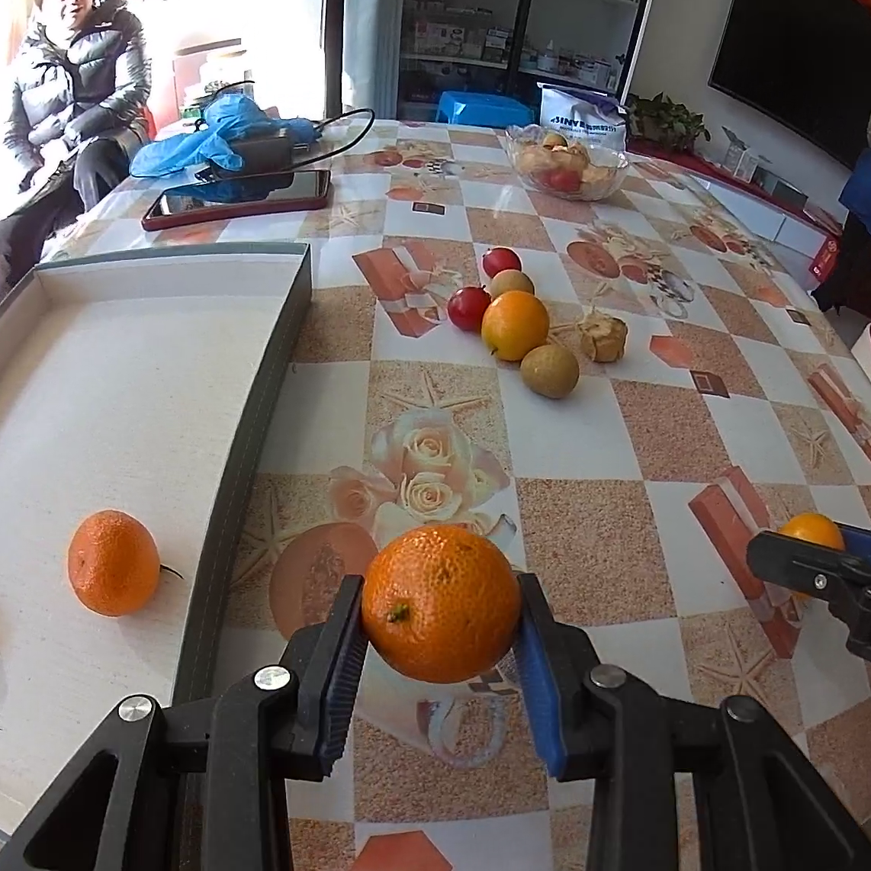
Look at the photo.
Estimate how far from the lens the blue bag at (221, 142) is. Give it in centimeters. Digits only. 32.2
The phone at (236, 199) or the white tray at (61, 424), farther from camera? phone
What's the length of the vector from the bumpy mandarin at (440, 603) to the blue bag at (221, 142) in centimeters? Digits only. 45.1
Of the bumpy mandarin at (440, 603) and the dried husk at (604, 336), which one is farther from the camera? dried husk
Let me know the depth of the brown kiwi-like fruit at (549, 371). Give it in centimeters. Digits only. 20.9
